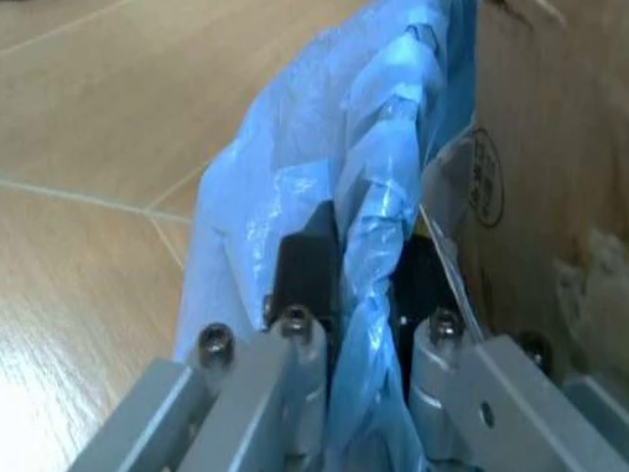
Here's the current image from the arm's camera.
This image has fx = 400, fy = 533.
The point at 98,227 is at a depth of 29.3 cm.
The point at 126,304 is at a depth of 28.5 cm.
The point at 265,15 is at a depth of 42.3 cm.
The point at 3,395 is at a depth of 24.2 cm.
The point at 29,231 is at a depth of 27.5 cm.
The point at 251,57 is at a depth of 39.8 cm.
